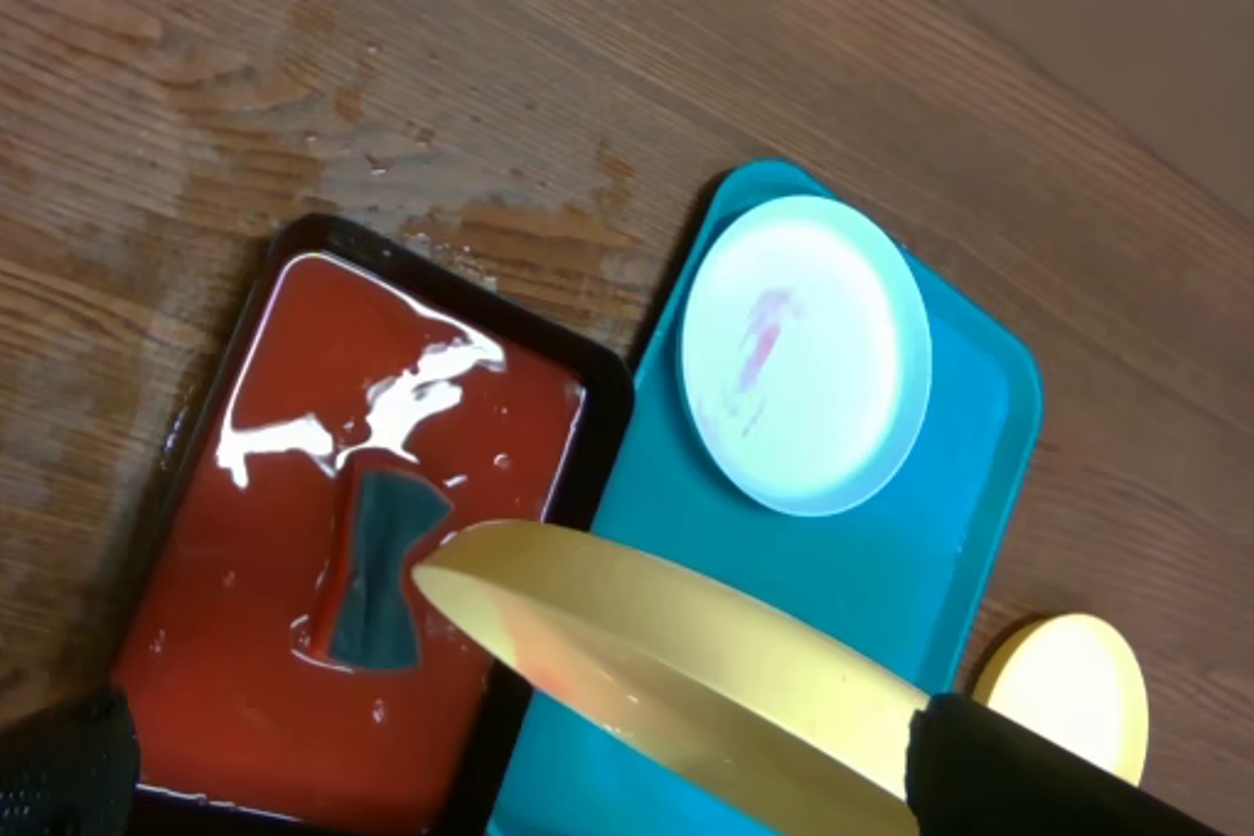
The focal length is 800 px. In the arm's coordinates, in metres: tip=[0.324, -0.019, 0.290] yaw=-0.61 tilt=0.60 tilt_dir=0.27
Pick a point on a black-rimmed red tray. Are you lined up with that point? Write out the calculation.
Black-rimmed red tray: pixel (237, 645)
Spot straight below the gripper: (260, 513)
Gap right in the image ~ -0.009 m
Gap up in the image ~ -0.060 m
Image right, in the arm's axes = (cos(yaw), sin(yaw)) = (cos(-0.61), sin(-0.61)) = (0.820, -0.573)
Image up, in the arm's axes = (-sin(yaw), cos(yaw)) = (0.573, 0.820)
Move = gap right * image right + gap up * image up = -0.009 * (0.820, -0.573) + (-0.060) * (0.573, 0.820) = (-0.042, -0.044) m
New position = tip + move = (0.324, -0.019) + (-0.042, -0.044) = (0.282, -0.063) m
Length of the move = sqrt((-0.042)**2 + (-0.044)**2) = 0.061 m
Lined up (within 0.02 m)? 0.061 >= 0.02, so no
